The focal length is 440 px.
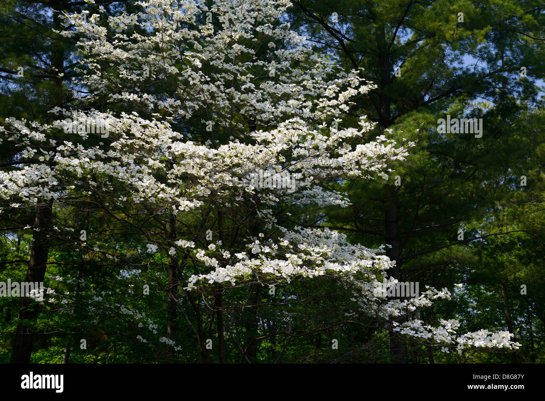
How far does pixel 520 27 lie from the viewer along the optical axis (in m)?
9.34

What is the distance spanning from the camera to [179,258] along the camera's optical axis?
596cm

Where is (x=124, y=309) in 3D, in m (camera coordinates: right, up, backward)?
(-2.53, -1.86, -7.47)

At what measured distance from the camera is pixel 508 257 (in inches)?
531

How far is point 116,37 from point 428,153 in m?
6.06

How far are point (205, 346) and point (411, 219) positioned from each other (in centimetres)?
592

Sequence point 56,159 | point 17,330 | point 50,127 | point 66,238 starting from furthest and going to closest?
point 17,330, point 66,238, point 50,127, point 56,159

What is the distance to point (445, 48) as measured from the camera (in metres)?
8.97

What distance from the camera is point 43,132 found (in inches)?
274

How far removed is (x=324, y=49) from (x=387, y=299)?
601 centimetres

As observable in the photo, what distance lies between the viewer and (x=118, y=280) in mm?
8227

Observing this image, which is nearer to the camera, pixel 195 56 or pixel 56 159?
pixel 56 159

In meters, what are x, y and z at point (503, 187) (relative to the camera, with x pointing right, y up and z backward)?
(4.89, 0.28, -9.26)

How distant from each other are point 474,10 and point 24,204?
8995 millimetres

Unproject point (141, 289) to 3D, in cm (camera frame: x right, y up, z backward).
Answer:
(-241, -164, -802)

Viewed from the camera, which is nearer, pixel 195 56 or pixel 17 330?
pixel 195 56

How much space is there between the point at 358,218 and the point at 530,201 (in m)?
3.92

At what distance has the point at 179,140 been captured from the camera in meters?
7.65

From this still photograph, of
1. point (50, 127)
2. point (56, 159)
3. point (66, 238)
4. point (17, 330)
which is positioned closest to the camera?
point (56, 159)

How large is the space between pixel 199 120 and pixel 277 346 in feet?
22.7

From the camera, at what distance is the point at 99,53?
7191 mm

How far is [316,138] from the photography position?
5555mm

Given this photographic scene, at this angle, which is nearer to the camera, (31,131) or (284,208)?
(31,131)
